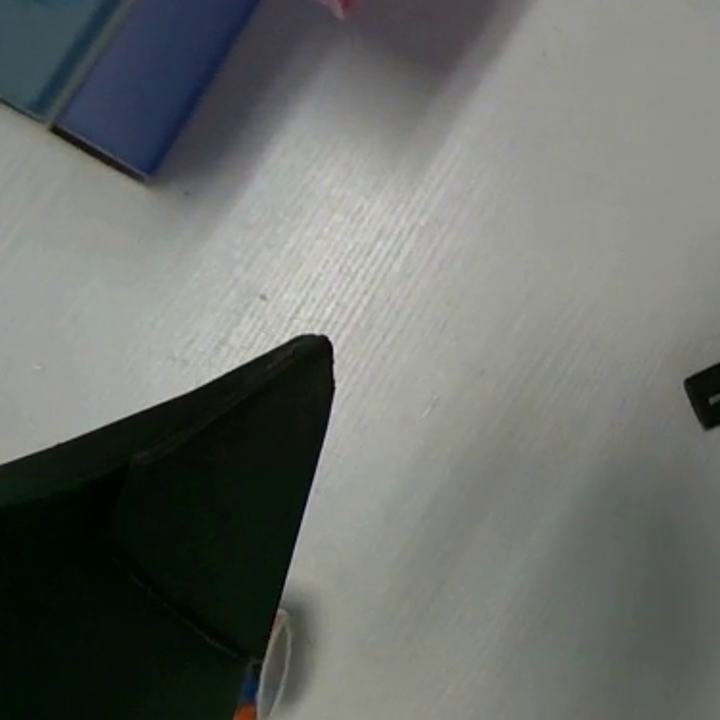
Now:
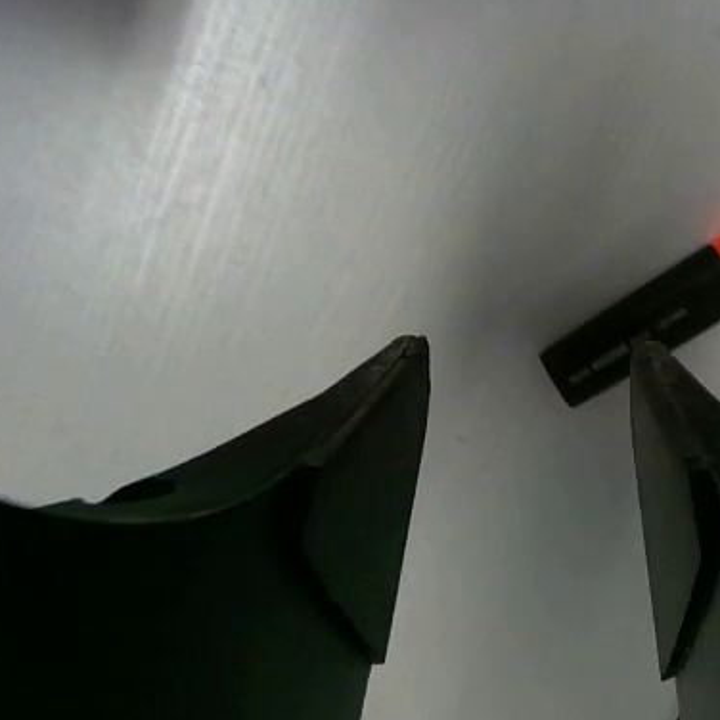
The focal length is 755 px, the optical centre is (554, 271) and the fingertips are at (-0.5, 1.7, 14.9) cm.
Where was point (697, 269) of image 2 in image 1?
out of view
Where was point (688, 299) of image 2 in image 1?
out of view
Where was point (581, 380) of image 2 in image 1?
[718, 401]
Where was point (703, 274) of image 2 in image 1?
out of view
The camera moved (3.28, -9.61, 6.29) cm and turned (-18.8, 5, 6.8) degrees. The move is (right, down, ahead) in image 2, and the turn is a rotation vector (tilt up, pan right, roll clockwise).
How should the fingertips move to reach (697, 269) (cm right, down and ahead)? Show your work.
Same point in image 1: out of view, so can't triangulate
Depth ~ 26.6 cm
Right of the camera = (x - centre x) * depth / focal length = (697 - 554) * 26.6 / 755 = 5.0 cm
Down from the camera = (y - centre y) * depth / focal length = (269 - 271) * 26.6 / 755 = -0.1 cm
Offset = (right, down, depth) - fingertips = (5.0, -0.1, 26.6) - (-0.5, 1.7, 14.9) = (5.5, -1.8, 11.7) cm
Between the fingers? no
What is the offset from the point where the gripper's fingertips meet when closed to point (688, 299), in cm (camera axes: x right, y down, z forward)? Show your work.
Same point in image 1: out of view, so can't triangulate
Depth ~ 26.5 cm
Right of the camera = (x - centre x) * depth / focal length = (688 - 554) * 26.5 / 755 = 4.7 cm
Down from the camera = (y - centre y) * depth / focal length = (299 - 271) * 26.5 / 755 = 1.0 cm
Offset = (right, down, depth) - fingertips = (4.7, 1.0, 26.5) - (-0.5, 1.7, 14.9) = (5.2, -0.7, 11.6) cm
Between the fingers? no
